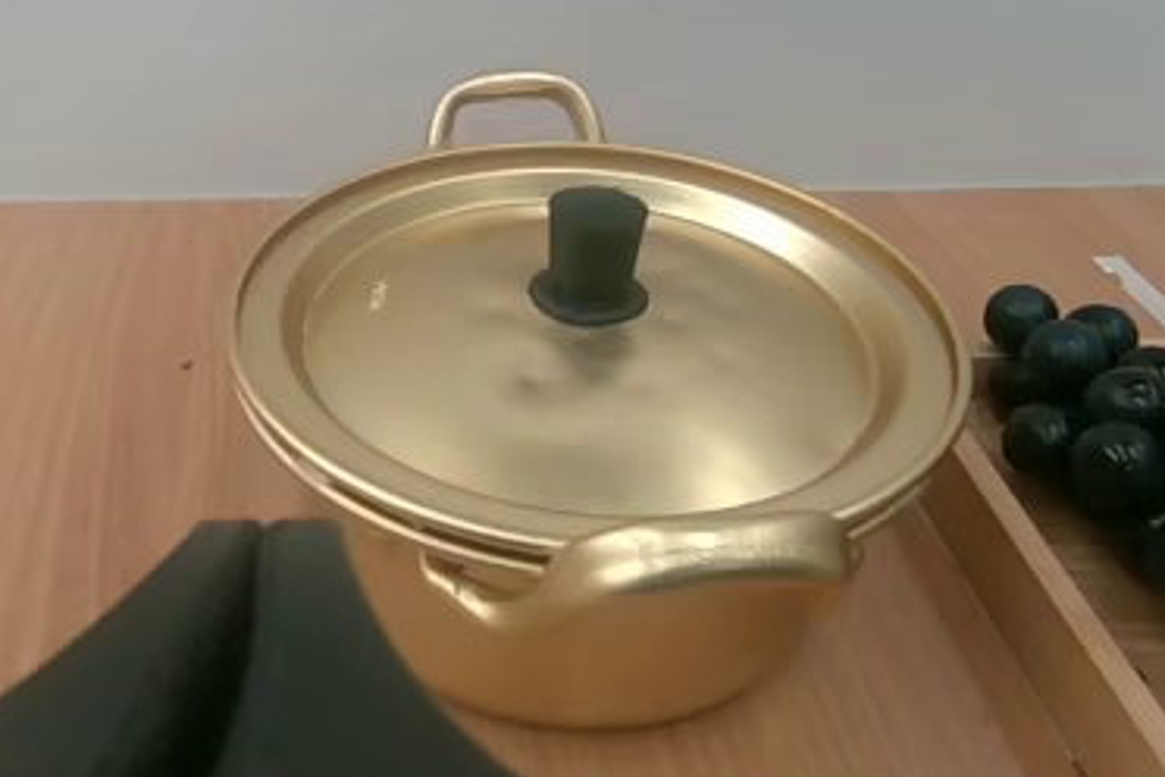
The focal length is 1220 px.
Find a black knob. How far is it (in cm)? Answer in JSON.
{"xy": [587, 286], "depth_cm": 28.0}
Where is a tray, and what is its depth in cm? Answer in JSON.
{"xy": [1122, 662], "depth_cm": 26.4}
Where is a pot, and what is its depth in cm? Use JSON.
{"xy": [609, 396], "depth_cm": 26.1}
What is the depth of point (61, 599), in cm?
30.8
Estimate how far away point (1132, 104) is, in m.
0.502
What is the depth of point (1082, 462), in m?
0.302
